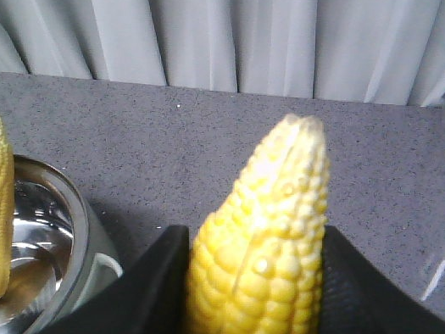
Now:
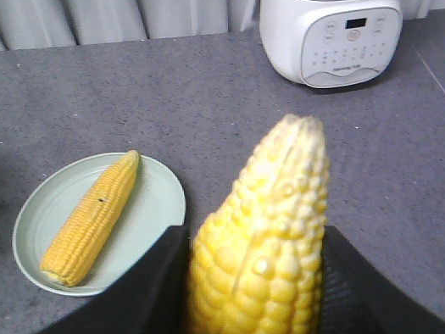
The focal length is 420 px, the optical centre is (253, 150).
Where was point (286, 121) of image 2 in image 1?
moved
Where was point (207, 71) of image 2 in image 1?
[384, 154]
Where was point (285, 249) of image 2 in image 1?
moved
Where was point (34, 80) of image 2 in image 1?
[194, 128]
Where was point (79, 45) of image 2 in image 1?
[242, 93]
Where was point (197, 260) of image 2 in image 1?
moved
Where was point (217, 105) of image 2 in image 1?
[397, 204]
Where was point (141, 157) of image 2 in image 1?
hidden
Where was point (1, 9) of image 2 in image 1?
[174, 46]
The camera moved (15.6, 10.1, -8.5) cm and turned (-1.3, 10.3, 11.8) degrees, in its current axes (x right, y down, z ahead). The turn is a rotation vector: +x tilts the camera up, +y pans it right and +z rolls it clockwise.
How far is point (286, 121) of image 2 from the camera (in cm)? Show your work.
Same point in image 1: it moved, so can't triangulate
Estimated depth ≈ 11.4 cm
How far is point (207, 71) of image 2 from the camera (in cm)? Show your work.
Same point in image 1: (384, 154)
Lens distortion: small
With the camera's turn undone = (384, 154) rotated by (1.3, -10.3, -11.8) degrees = (302, 126)
Shift in x = 302 - 207 = 95 px
Pixels from centre = 302 - 253 = 49 px
Depth = (focal length × move right - pixels from centre × move ahead) / shift = (420 × 15.6 - 49 × (-8.5)) / 95 = (6552 - (-416.5)) / 95 = 6968.5 / 95 = 73.4 cm
